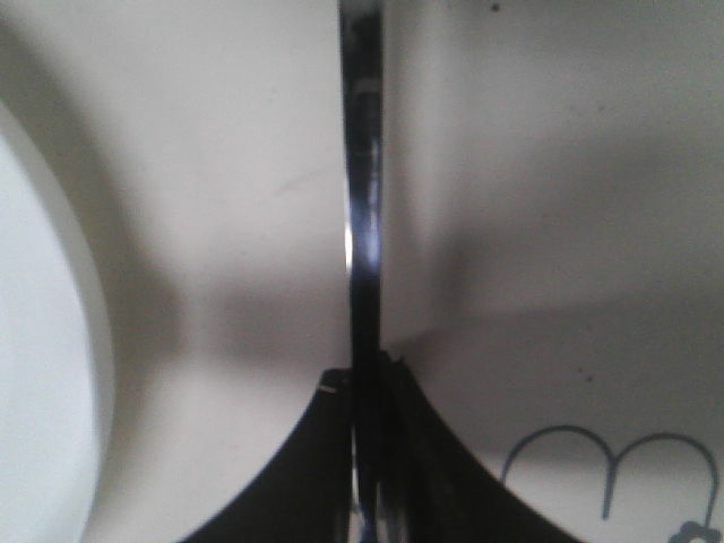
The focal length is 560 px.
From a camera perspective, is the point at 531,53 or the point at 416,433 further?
the point at 531,53

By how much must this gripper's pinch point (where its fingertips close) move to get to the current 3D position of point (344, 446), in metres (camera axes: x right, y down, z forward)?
(-0.006, 0.004, -0.009)

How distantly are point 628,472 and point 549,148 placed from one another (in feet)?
0.252

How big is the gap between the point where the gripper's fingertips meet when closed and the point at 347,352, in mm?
19

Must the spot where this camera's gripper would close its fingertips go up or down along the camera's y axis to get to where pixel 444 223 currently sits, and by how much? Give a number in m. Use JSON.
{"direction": "up", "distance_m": 0.040}

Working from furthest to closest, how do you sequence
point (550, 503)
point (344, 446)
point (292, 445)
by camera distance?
1. point (550, 503)
2. point (344, 446)
3. point (292, 445)

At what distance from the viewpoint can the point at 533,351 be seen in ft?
0.414

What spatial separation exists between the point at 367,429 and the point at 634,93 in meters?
0.088

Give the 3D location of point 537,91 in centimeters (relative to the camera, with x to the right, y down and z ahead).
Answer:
(3.6, -3.4, 11.4)

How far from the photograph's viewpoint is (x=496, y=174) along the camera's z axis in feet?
0.389

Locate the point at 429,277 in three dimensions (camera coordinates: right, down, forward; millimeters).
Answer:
(16, 4, 126)

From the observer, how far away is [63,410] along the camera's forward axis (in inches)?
5.35

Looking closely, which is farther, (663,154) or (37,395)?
(37,395)

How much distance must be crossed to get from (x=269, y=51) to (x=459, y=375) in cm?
8.4

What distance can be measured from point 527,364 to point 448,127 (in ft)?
0.184

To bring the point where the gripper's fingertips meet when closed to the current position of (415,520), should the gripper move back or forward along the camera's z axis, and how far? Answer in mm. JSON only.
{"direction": "back", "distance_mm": 27}

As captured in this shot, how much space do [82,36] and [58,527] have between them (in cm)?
12.1

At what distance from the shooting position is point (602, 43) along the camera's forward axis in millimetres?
110

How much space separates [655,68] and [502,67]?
29 mm

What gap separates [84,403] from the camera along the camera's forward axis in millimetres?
134

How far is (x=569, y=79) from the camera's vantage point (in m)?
0.113

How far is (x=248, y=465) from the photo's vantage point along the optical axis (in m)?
0.144

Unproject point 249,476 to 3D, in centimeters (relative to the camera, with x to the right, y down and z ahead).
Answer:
(-1.5, 2.9, 7.5)

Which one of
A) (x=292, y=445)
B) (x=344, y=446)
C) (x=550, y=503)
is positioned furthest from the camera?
(x=550, y=503)

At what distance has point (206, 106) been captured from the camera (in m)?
0.123

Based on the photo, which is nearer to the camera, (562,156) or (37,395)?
(562,156)

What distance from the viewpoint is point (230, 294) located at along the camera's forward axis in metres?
0.133
